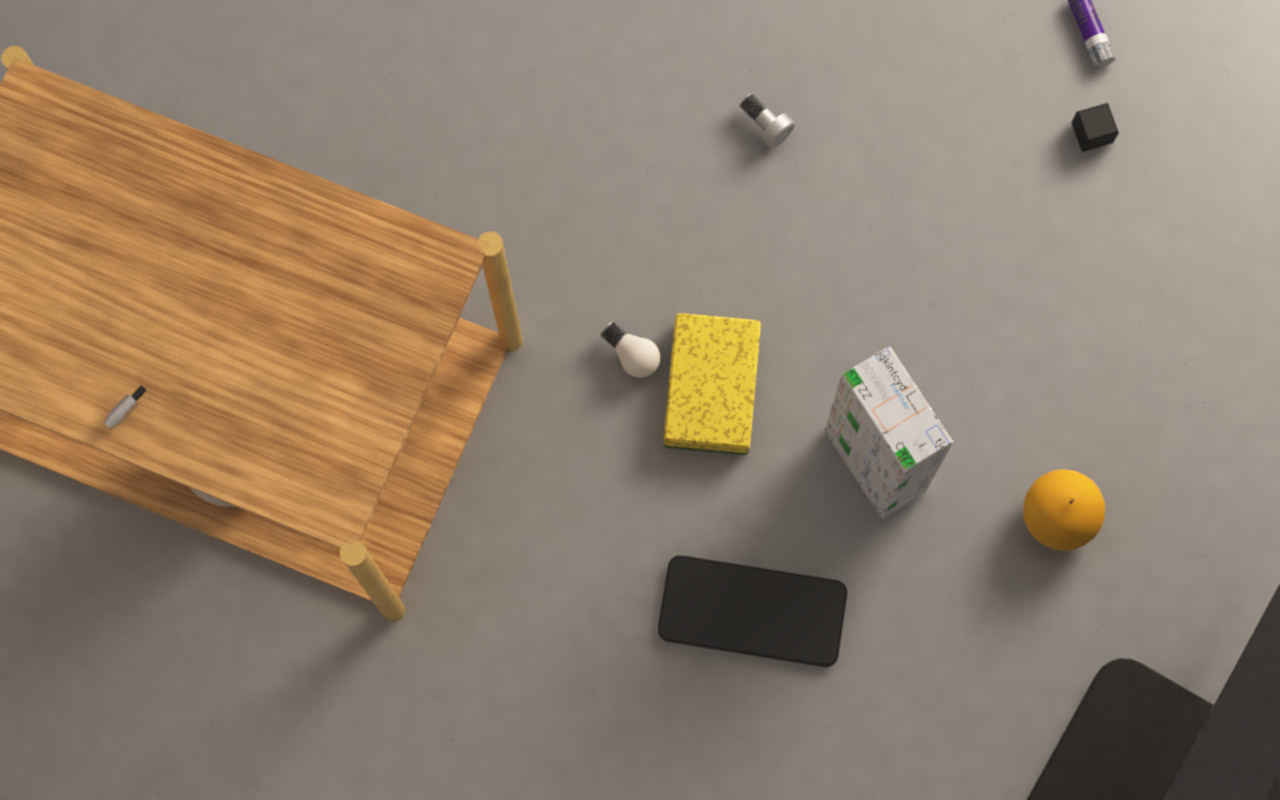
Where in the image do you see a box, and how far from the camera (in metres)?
(886, 432), 1.719 metres

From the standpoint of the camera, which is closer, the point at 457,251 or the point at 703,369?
the point at 457,251

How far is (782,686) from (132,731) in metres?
0.514

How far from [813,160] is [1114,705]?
0.509m

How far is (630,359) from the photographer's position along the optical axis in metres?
1.892

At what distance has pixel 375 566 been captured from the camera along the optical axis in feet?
5.494

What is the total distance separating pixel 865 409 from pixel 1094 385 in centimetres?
28.1

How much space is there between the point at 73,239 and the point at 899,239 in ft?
2.217

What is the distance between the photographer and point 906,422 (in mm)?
1721

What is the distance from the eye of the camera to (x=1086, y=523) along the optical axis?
183.3cm

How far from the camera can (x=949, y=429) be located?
190.7 centimetres

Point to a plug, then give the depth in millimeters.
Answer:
(123, 408), 1634 millimeters

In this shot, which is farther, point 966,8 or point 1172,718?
point 966,8

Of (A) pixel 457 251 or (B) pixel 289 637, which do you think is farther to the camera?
(B) pixel 289 637

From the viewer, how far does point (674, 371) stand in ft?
6.204

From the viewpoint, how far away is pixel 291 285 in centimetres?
166.7

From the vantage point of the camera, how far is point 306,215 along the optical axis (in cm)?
167.9

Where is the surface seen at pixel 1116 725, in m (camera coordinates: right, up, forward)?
(0.373, -0.255, 1.839)

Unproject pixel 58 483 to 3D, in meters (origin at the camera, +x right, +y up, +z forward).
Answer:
(-0.470, -0.068, 1.900)
